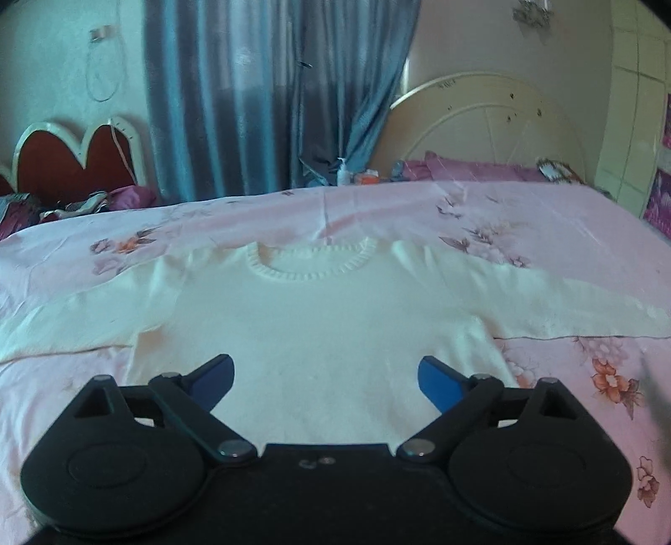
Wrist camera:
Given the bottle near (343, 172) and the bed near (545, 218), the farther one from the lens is the bottle.
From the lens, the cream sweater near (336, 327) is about 1.0 ft away.
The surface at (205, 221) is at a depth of 1.6 ft.
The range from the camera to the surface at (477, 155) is 5.4 ft.
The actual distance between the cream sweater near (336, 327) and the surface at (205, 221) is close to 1.0 ft.
